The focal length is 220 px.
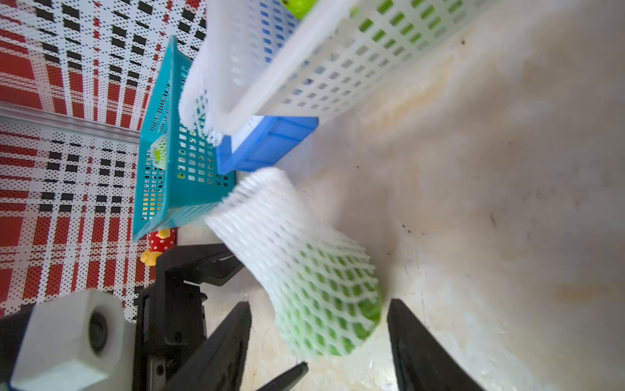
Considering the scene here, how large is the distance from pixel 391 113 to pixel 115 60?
673 mm

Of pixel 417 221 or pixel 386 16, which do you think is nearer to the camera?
pixel 386 16

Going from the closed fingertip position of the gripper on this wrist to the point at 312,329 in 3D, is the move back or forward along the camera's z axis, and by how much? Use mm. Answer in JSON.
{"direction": "forward", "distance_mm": 37}

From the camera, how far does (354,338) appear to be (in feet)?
0.43

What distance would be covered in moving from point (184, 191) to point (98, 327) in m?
0.21

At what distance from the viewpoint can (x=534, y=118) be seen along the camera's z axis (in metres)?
0.12

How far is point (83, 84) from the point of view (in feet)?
1.82

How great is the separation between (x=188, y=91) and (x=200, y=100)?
1.7 centimetres

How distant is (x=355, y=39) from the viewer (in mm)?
116

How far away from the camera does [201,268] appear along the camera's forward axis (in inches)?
7.83

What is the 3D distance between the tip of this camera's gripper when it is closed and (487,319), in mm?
102

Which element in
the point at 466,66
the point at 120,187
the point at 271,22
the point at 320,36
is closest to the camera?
the point at 320,36

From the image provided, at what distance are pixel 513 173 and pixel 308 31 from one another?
12.7 cm

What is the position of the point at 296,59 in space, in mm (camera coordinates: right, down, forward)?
(-8, -56, 99)

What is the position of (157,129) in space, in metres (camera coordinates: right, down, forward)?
(-0.381, -0.142, 0.529)

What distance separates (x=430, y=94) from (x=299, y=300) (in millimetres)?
158

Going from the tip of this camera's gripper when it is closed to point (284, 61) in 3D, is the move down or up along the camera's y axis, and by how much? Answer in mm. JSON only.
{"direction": "up", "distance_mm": 108}

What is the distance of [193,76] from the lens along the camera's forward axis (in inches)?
8.05

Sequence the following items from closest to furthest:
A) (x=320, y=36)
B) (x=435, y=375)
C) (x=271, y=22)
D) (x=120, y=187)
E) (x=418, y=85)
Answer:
(x=435, y=375)
(x=320, y=36)
(x=418, y=85)
(x=271, y=22)
(x=120, y=187)

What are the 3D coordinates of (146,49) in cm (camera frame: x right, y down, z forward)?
(-39.3, -31.1, 50.8)

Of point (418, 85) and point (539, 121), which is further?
point (418, 85)

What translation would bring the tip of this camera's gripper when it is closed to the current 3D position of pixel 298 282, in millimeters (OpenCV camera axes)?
(-10, 1, 40)

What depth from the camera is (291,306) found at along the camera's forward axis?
0.450 ft

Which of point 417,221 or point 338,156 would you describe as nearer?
point 417,221

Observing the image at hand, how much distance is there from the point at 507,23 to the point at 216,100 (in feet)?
0.62

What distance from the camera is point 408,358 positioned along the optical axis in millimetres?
81

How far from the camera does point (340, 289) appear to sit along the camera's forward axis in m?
0.14
